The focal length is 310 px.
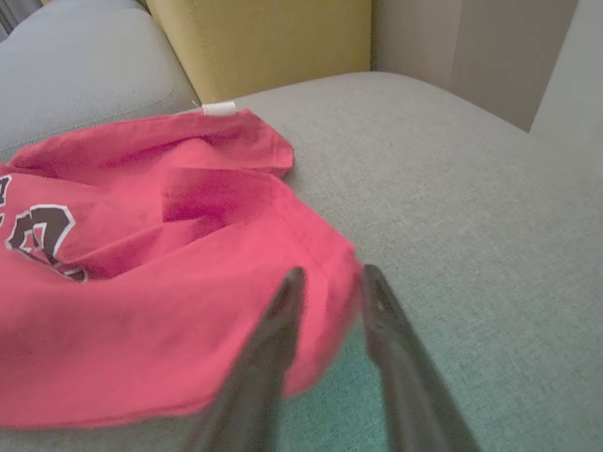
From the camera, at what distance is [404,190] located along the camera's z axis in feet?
0.758

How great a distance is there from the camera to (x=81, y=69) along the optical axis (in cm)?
64.9

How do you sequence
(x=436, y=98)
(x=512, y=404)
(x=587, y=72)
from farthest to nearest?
(x=587, y=72), (x=436, y=98), (x=512, y=404)

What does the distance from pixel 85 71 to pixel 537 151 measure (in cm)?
76.1

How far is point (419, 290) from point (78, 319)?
163mm

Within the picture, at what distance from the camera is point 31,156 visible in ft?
0.826

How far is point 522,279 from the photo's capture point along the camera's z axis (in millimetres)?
165

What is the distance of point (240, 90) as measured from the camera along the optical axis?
0.528 m

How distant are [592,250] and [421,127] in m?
0.180

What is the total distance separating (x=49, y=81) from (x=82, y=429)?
27.04 inches

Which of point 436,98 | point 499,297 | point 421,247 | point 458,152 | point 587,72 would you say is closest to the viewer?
point 499,297

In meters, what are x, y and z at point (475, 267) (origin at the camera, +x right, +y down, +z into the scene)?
(0.104, 0.024, 0.175)

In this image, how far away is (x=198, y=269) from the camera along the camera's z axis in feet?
0.490

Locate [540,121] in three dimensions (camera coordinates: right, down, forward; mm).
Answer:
(469, -208, 577)

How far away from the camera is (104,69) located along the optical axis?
645 mm

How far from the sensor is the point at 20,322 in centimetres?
12.5

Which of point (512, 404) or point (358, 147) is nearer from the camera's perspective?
point (512, 404)

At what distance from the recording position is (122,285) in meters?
0.135

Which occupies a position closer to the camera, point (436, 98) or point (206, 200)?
point (206, 200)

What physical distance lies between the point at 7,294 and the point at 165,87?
0.556m

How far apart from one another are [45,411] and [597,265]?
28.9cm

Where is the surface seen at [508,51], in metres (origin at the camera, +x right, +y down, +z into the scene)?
(0.317, -0.270, 0.461)

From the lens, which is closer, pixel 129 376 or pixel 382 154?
pixel 129 376
